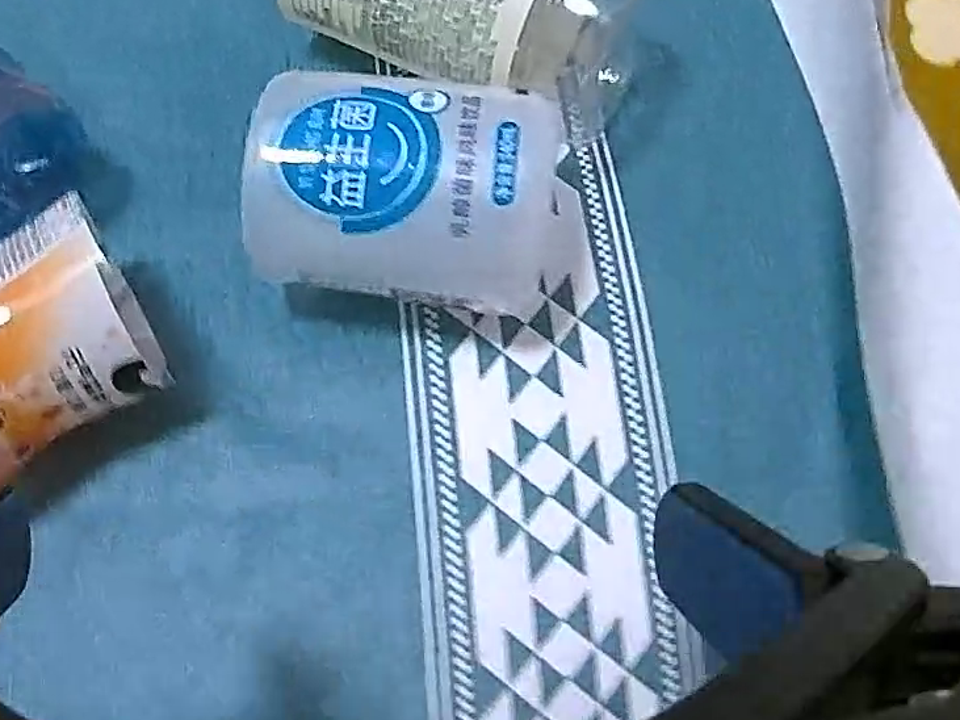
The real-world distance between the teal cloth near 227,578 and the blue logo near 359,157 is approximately 4.6 inches.
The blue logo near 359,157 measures 1.6 inches across.
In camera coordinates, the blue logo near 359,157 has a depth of 9.3 inches.
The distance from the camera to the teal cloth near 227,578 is 9.9 inches.
